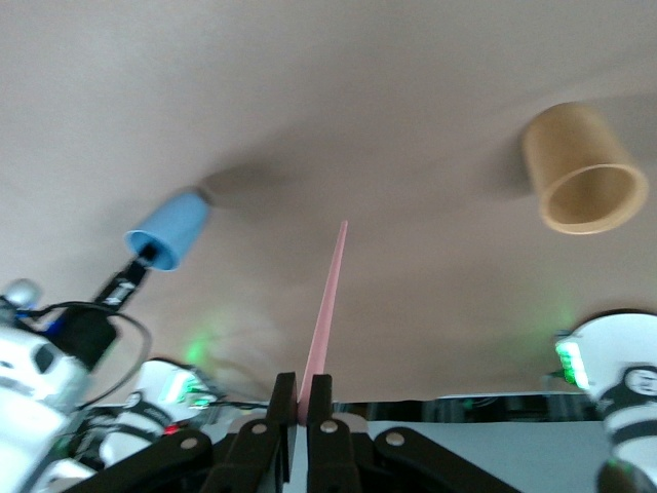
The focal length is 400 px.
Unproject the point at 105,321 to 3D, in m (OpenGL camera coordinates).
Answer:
(-0.277, -0.091, -0.483)

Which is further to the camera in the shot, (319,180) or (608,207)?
(319,180)

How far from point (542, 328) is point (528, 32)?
0.484 m

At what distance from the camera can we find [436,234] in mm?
585

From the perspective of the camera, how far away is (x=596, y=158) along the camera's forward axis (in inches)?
13.47

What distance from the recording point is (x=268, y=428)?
4.59 inches

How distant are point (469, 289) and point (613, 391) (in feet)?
0.783

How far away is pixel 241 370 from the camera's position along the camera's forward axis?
1014mm

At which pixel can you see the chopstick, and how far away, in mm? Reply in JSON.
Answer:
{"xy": [325, 309], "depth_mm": 224}

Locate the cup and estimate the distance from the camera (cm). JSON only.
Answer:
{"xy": [169, 234], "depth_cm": 52.9}

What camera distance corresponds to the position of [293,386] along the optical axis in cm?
14.8

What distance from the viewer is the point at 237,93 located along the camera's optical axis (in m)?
0.496

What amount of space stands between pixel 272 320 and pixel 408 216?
0.399m

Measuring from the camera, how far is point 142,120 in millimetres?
551

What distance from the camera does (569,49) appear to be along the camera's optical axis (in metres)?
0.391

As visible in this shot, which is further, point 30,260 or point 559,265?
point 30,260

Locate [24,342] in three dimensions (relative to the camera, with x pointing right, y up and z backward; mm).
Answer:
(-327, -101, -420)

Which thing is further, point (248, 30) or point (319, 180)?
point (319, 180)

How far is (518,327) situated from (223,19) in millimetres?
644
